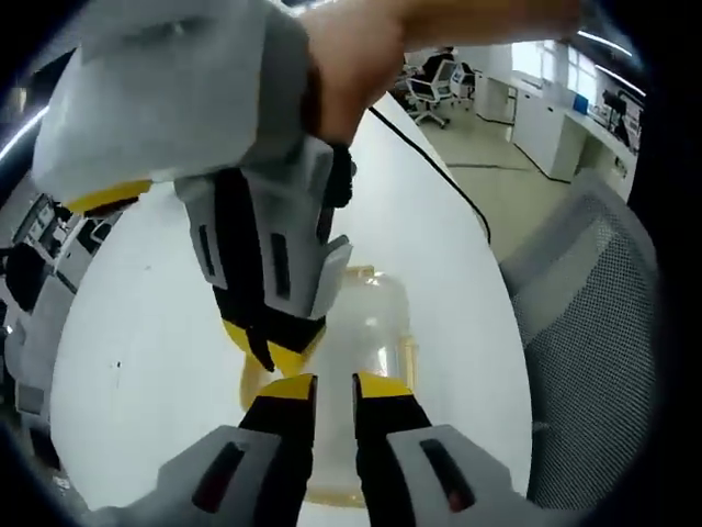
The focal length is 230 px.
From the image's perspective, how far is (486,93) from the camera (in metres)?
2.071

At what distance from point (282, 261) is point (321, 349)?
172 millimetres

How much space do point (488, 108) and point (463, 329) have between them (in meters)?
3.630

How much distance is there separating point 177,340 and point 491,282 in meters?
0.431

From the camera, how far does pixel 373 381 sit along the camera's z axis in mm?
97

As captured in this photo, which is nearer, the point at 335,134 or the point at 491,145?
the point at 335,134

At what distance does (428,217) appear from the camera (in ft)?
1.047

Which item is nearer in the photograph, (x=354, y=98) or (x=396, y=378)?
(x=354, y=98)

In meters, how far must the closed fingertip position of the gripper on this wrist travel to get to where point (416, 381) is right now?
0.113

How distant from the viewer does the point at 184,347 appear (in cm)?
25.2

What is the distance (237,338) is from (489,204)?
1.778 meters

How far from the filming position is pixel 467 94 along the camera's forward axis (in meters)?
2.356

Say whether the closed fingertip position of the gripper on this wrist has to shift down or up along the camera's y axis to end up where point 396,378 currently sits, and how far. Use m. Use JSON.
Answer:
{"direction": "down", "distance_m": 0.056}

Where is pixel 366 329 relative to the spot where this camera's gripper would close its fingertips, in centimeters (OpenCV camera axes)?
(2.4, 1.7, 11.0)

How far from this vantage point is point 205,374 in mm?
224

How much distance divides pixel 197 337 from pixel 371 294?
0.784ft

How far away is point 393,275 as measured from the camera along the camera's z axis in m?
0.271

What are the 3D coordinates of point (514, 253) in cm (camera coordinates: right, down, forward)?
(21.3, -1.5, 23.6)

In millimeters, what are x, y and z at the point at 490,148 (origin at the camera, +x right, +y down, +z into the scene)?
(1573, -1265, 1928)

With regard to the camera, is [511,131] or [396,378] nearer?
[396,378]

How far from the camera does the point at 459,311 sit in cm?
22.6

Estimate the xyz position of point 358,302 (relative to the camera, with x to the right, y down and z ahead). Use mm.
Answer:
(13, 41, 257)

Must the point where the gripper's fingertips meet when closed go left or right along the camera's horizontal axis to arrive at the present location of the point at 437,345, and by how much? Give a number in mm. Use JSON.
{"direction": "right", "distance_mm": 93}

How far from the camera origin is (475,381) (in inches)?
6.98

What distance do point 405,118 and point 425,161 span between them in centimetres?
30.5

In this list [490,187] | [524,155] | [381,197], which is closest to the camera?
[381,197]

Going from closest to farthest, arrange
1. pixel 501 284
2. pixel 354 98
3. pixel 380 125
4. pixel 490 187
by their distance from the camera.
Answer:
1. pixel 354 98
2. pixel 501 284
3. pixel 380 125
4. pixel 490 187
